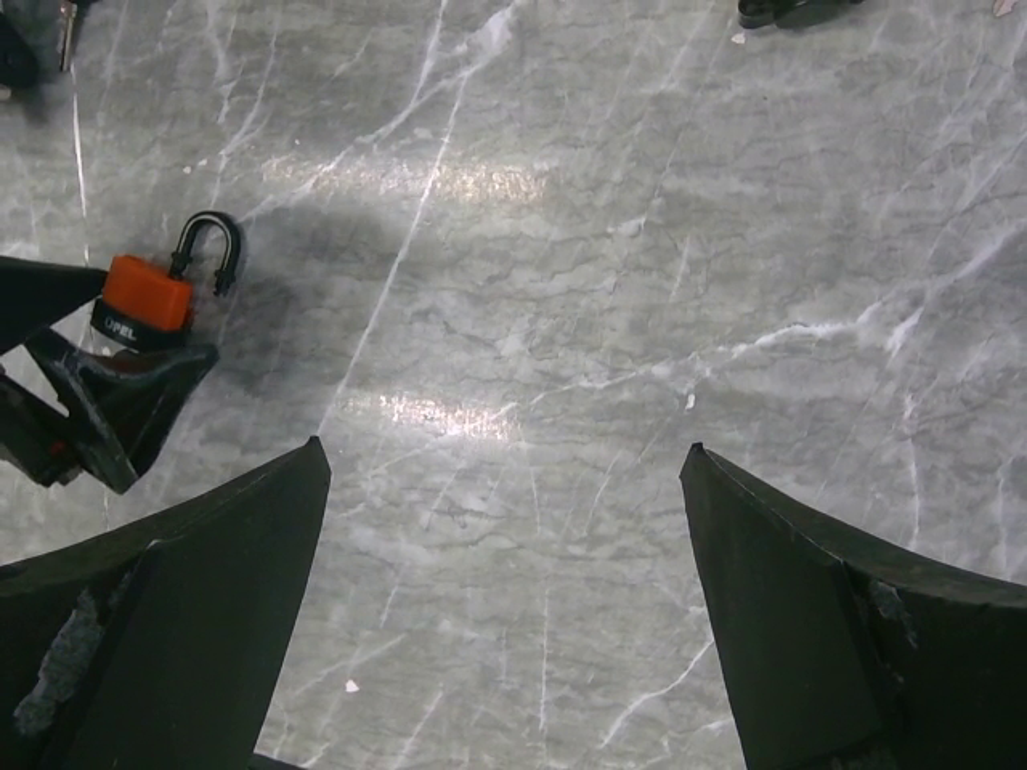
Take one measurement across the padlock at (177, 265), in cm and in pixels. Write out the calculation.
Actual span ≈ 9.0 cm
Edges: (117, 340), (221, 212)
Span in pixels = √((221 − 117)² + (340 − 212)²) = 165 px
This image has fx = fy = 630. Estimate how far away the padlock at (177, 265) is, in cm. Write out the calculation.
Depth = focal length × actual span / span in pixels = 630 × 9.0 / 165 = 34.4 cm
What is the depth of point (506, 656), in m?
0.345
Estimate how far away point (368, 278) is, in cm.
31.4
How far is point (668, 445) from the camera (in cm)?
29.7
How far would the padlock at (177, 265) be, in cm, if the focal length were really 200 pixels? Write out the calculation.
Depth = focal length × actual span / span in pixels = 200 × 9.0 / 165 = 10.9 cm
